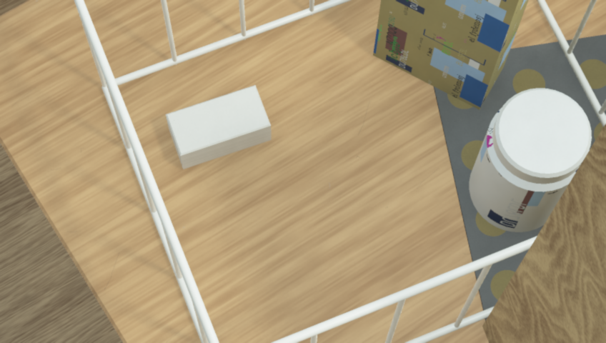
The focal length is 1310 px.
Query: Checking: how far is the jar seen at x=529, y=158 from my camera right now? (Unit: cm)
Result: About 78.7 cm.
Query: Which of these is closer to the viewer: the spot at x=464, y=1 or the spot at x=93, y=99?
Result: The spot at x=464, y=1.
Query: Give me the range from the camera to the block seen at x=219, y=126. (Unit: cm)
Result: About 87.9 cm.
Query: Give me the range from the camera to the spot at x=9, y=61. (Unit: cm)
Result: About 92.7 cm.
